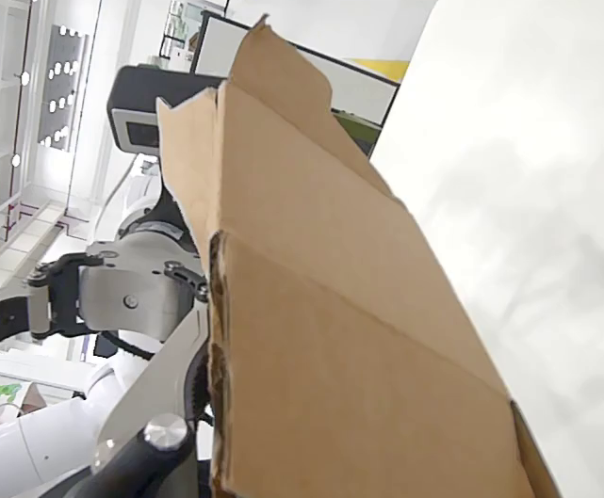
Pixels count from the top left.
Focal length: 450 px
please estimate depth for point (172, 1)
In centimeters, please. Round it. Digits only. 612
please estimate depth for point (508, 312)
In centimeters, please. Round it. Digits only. 36
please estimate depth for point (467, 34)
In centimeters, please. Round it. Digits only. 51
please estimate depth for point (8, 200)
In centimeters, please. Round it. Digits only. 650
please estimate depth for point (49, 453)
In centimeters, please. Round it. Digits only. 50
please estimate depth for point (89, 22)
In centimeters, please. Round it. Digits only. 631
